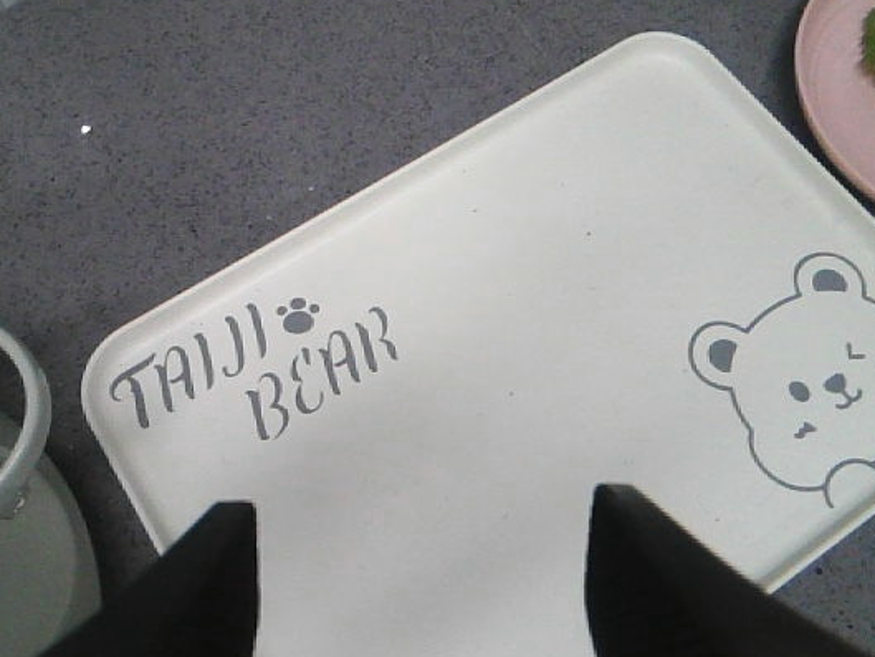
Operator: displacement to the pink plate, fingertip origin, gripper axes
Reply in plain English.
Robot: Shift 24.2 cm right, 2.3 cm up and 35.4 cm forward.
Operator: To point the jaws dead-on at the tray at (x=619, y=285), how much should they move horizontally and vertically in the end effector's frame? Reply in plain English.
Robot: The alignment correction needed for the tray at (x=619, y=285) in the gripper's frame is 10.7 cm right and 5.5 cm down.
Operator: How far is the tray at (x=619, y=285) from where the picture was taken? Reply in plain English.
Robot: 41.4 cm from the camera.
